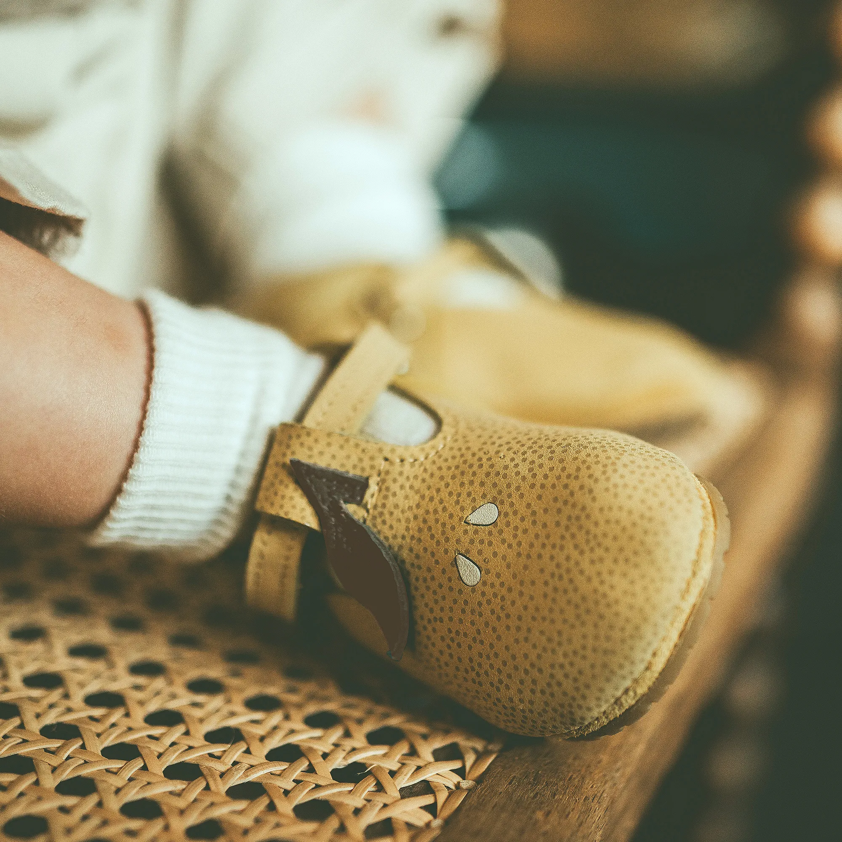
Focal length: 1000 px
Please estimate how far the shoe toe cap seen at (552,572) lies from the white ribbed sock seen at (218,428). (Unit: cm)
6.8

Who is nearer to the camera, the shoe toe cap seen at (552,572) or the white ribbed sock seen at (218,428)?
shoe toe cap

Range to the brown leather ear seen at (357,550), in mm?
175

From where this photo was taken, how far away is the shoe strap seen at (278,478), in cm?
18.1

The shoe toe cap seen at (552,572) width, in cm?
5.4

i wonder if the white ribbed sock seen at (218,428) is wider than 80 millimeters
No

